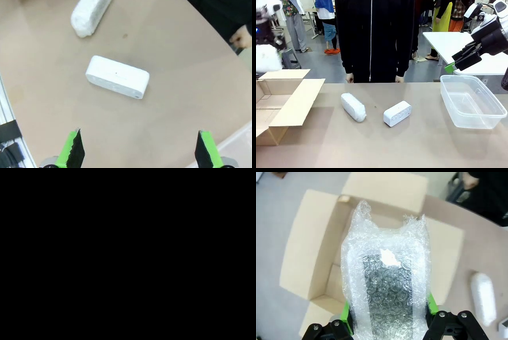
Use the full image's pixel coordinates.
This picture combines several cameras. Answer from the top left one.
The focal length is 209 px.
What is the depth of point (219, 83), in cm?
50.7
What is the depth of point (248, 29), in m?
0.625
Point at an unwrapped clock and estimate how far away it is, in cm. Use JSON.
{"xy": [116, 75], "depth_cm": 43.5}
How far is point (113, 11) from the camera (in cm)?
59.3
